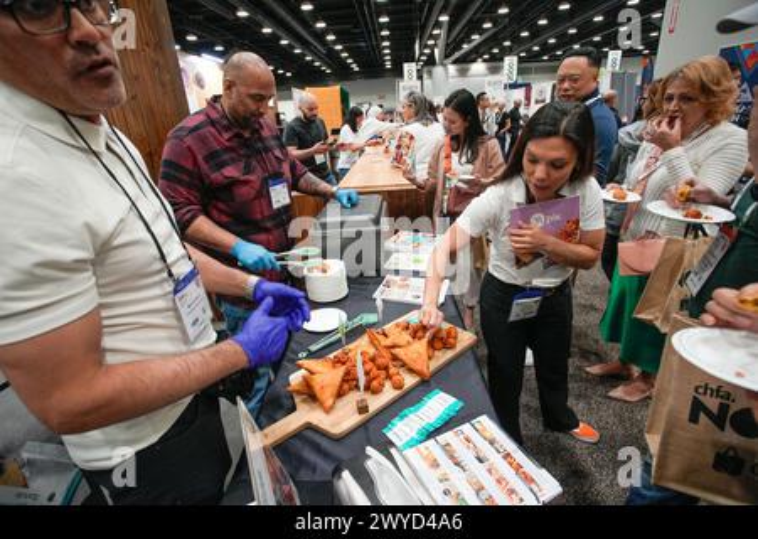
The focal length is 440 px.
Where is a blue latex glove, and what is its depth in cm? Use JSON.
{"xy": [263, 336], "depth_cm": 84.7}
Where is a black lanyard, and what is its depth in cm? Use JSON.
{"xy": [128, 196], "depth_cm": 71.7}
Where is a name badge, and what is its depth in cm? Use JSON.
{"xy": [192, 304], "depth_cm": 80.9}
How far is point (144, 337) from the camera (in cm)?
72.5
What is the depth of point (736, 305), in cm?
80.5
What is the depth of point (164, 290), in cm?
75.0
